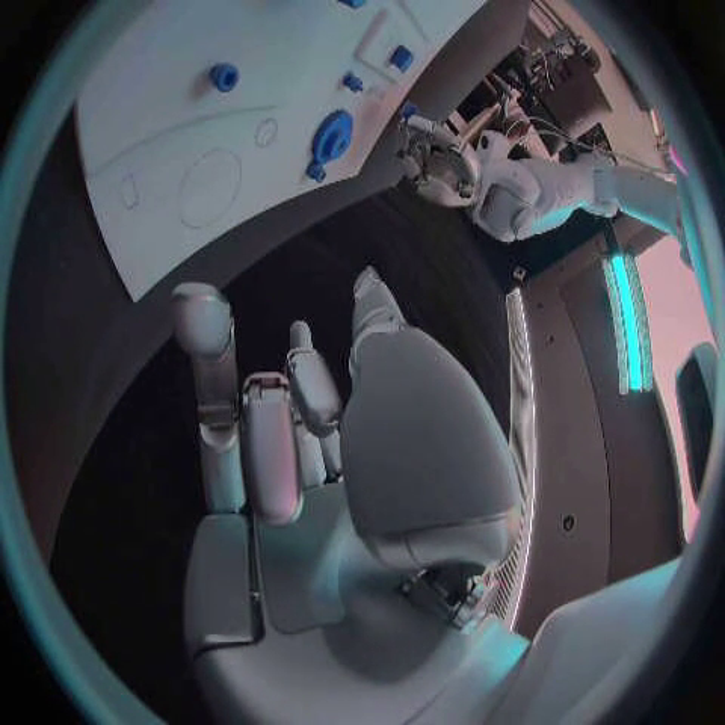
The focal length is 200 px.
The point at column 307, row 222 is at a depth of 346mm.
The camera depth at the point at column 206, row 175 is 106mm.
Measured from the camera, the point at column 249, row 215 is 190mm away.
Straight-line distance, the point at column 210, row 225 to the point at column 191, row 221: 26mm.
The distance from the camera to the point at column 225, row 186 is 131mm.
